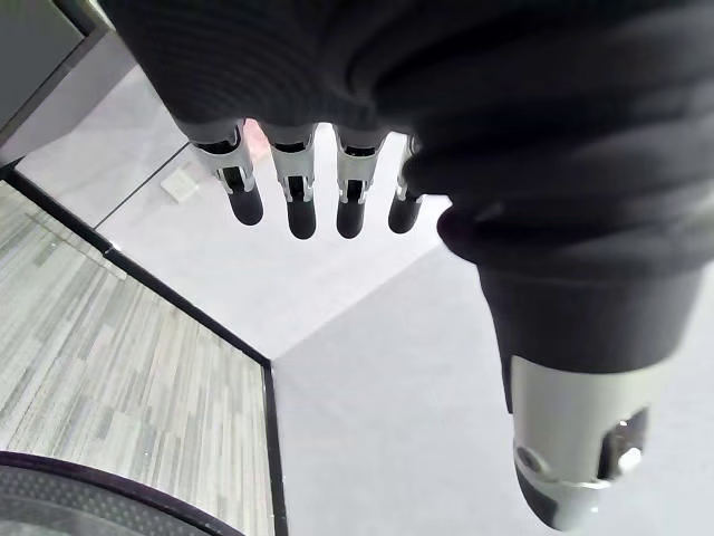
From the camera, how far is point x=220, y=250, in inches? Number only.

46.1

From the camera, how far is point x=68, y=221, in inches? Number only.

38.5

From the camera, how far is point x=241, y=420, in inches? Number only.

42.1

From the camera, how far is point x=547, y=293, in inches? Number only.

2.3

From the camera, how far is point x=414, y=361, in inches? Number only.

43.6

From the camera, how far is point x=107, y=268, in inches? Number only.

39.4

